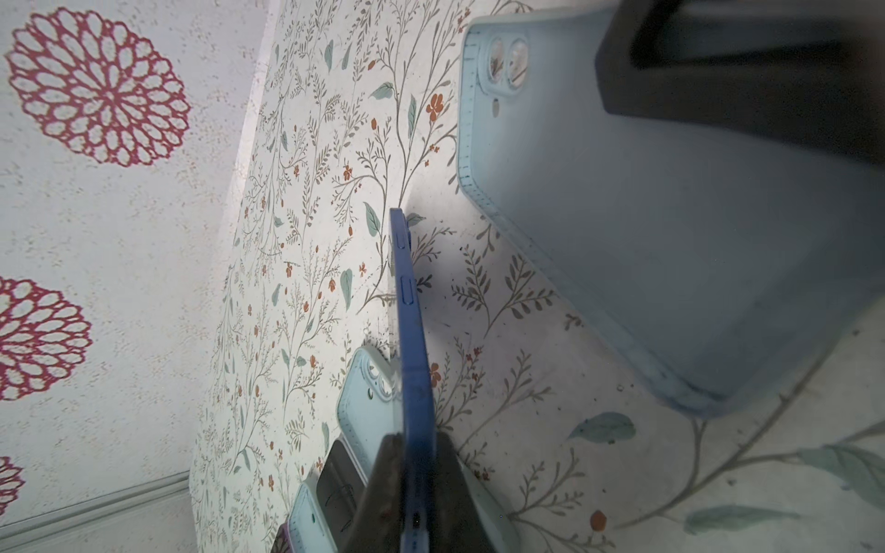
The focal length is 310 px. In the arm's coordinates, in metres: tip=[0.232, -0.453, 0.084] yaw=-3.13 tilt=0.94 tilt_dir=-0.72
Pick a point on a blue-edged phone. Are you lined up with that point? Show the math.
Blue-edged phone: pixel (416, 350)
Going straight down, the gripper lands at: (529, 398)
Gap right in the image ≈ 0.005 m (as if seen from straight overhead; perspective puts the point's pixel left of the landing spot)
Gap up in the image ≈ 0.029 m
Image right, in the arm's axes = (cos(yaw), sin(yaw)) = (cos(-3.13), sin(-3.13)) = (-1.000, -0.012)
Image up, in the arm's axes = (-sin(yaw), cos(yaw)) = (0.012, -1.000)
Move = gap right * image right + gap up * image up = 0.005 * (-1.000, -0.012) + 0.029 * (0.012, -1.000) = (-0.005, -0.029) m
Goal = tip + move = (0.232, -0.453) + (-0.005, -0.029) = (0.227, -0.482) m
Distance to move = sqrt((-0.005)^2 + (-0.029)^2) = 0.029 m
Lined up (within 0.02 m)? 0.029 >= 0.02, so no
